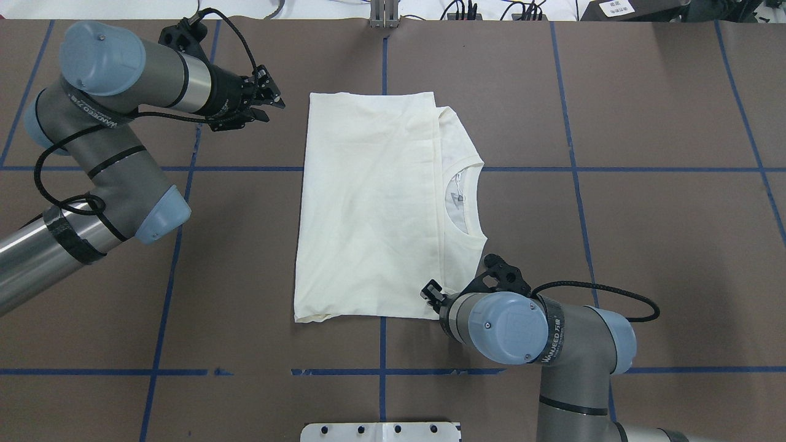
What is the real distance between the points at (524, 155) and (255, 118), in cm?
54.9
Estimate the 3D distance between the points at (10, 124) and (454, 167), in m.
0.960
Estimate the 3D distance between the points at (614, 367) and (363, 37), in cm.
86.7
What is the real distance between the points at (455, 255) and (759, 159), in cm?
69.9
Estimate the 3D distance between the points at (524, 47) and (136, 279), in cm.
97.6
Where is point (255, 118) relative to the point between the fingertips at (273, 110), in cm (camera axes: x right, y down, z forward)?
-2.4, 2.2, -2.8
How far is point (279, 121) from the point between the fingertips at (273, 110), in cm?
17.9
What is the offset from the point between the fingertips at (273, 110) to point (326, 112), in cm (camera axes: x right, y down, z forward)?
6.9, -3.9, 16.5
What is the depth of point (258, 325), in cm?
78.6
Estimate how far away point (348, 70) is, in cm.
98.8
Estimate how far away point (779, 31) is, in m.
1.039
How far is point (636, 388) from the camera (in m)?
0.755
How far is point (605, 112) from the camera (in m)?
0.953
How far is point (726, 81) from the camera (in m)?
0.988
